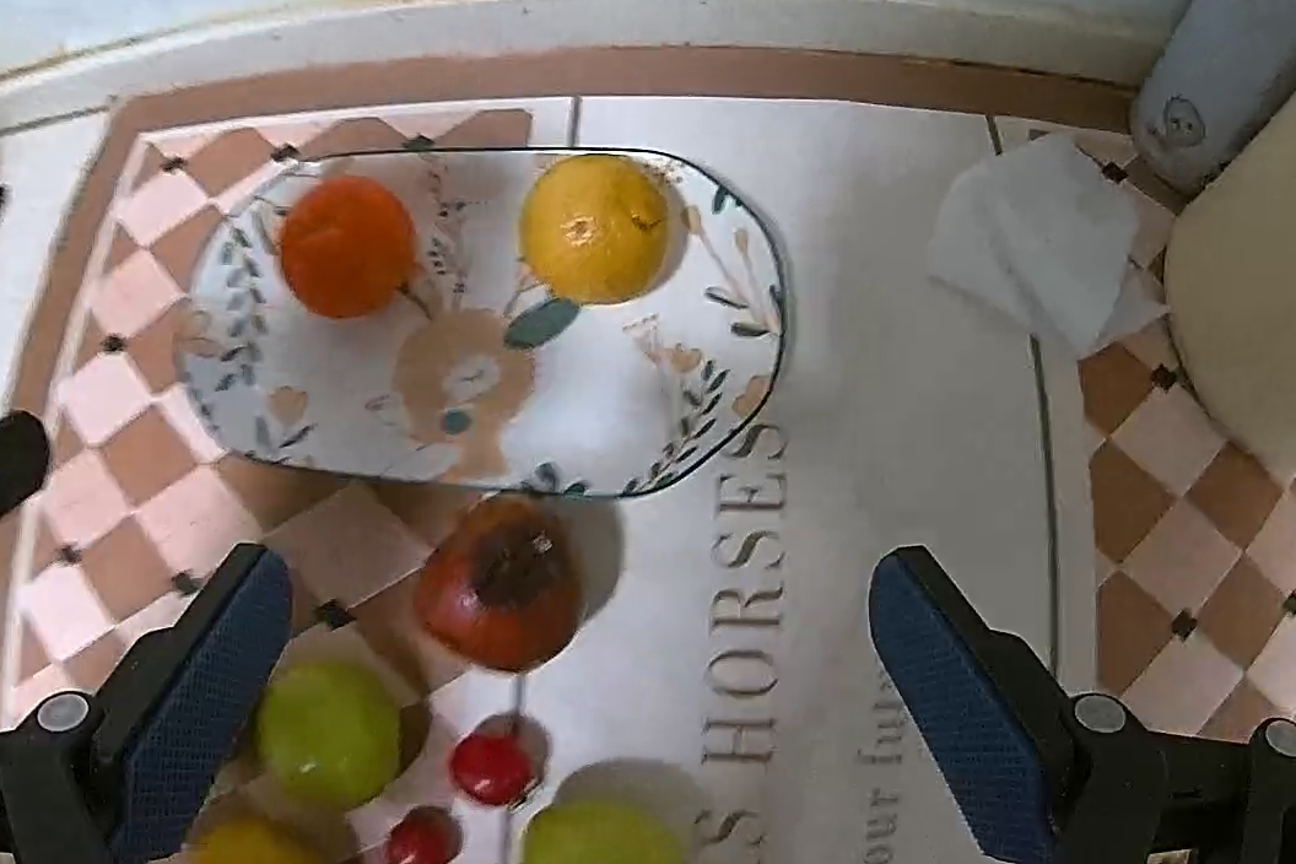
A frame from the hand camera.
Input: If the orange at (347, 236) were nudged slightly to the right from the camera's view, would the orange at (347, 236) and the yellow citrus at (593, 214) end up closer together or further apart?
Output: closer together
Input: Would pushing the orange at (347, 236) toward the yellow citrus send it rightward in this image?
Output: yes
